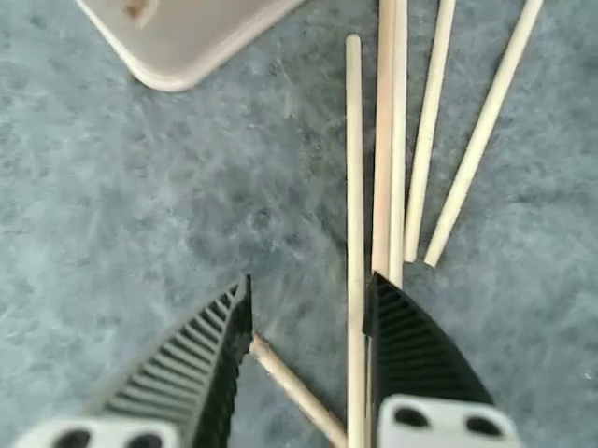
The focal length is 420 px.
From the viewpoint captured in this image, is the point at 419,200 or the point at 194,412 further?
the point at 419,200

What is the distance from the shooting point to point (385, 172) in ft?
0.556

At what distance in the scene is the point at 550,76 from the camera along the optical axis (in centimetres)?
16.6

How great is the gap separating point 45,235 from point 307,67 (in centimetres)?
13.0

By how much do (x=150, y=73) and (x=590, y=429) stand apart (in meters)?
0.221

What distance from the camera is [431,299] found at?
0.167 metres

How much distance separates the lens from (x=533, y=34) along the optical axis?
0.167 metres

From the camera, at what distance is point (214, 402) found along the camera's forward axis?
0.288 feet

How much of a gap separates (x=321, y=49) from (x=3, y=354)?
7.16 inches

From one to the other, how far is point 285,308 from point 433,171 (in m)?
0.082

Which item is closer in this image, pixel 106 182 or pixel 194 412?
pixel 194 412

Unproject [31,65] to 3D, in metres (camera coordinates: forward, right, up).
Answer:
(0.181, -0.115, 0.069)

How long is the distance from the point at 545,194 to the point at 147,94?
0.167 m

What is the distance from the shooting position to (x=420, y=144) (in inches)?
6.69

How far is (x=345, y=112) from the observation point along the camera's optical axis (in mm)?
175

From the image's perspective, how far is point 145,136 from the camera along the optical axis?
178 mm

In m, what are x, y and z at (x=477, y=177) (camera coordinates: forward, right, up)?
(0.169, 0.072, 0.019)

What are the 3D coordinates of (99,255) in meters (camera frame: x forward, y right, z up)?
(0.176, -0.082, -0.012)

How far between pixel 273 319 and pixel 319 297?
2.1cm

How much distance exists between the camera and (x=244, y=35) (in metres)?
0.174
